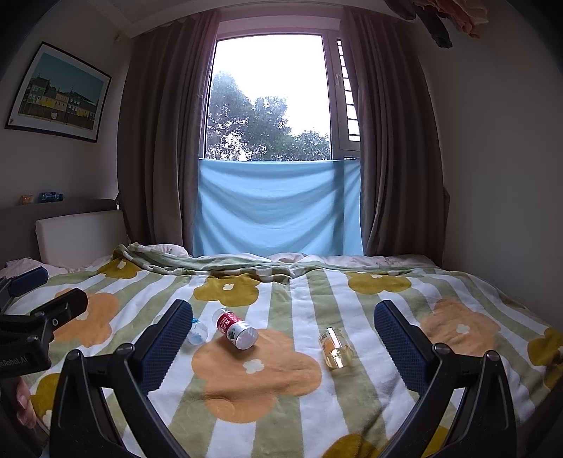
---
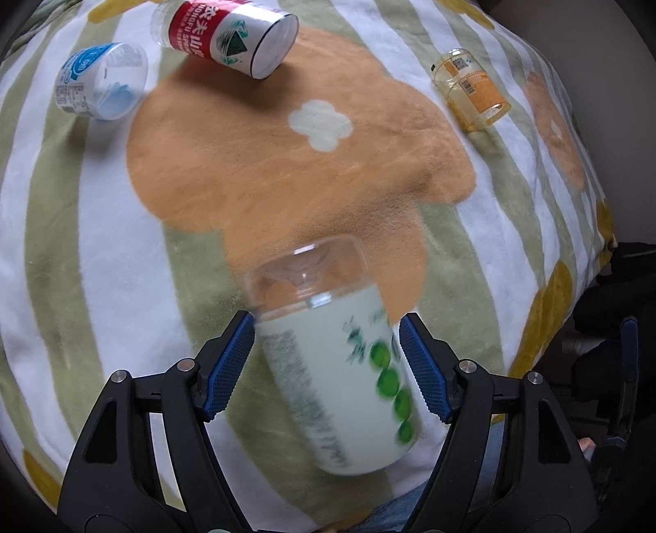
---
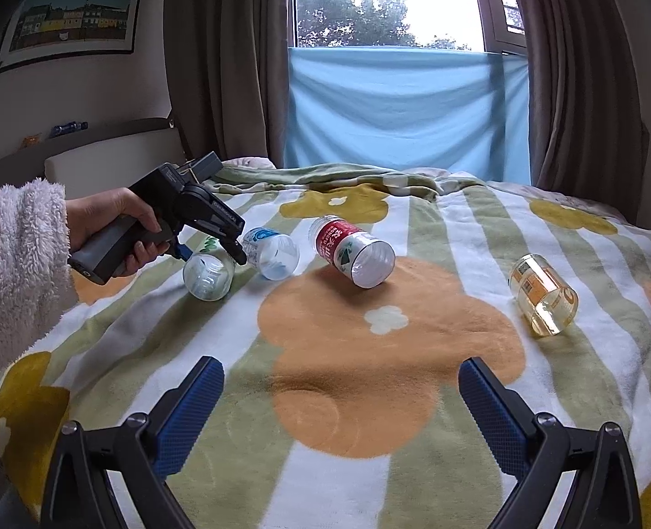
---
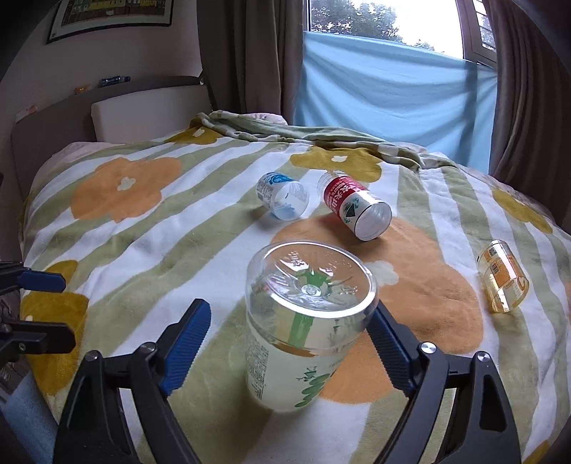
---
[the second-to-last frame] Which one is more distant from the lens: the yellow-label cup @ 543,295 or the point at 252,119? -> The point at 252,119.
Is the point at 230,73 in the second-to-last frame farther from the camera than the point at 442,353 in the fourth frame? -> Yes.
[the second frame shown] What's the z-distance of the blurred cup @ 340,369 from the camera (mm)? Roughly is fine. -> 92 millimeters.
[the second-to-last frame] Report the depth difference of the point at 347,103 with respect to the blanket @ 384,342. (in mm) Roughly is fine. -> 796 millimeters.
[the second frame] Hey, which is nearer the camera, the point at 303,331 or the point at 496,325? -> The point at 303,331.
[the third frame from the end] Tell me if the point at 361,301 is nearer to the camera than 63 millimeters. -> No.
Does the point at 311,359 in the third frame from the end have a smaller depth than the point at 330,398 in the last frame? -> Yes.
